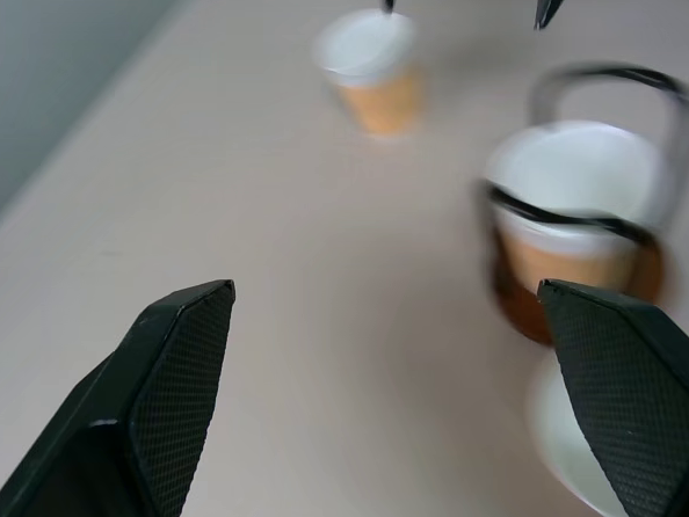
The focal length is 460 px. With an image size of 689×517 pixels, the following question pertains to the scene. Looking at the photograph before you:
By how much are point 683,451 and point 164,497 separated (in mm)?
73

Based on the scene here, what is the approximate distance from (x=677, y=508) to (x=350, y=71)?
340mm

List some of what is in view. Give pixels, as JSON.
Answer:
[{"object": "holder", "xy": [520, 304]}]

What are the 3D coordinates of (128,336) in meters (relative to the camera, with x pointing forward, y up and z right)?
(0.071, -0.012, -0.034)

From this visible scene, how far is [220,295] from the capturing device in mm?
95

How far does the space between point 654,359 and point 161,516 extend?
0.08m

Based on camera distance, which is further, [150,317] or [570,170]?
[570,170]

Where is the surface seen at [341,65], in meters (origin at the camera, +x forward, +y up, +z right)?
(0.366, 0.155, -0.002)

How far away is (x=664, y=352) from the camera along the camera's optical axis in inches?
2.61

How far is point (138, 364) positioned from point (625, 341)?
75mm

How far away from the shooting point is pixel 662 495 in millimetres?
65

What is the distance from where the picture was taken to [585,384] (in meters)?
0.09

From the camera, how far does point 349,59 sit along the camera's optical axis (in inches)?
14.44

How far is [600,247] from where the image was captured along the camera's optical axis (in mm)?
201

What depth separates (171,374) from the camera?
6.8 cm

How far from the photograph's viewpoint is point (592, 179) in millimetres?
215

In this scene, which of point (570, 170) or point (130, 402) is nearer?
point (130, 402)

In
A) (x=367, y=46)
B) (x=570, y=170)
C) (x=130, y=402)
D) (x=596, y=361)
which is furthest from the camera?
(x=367, y=46)
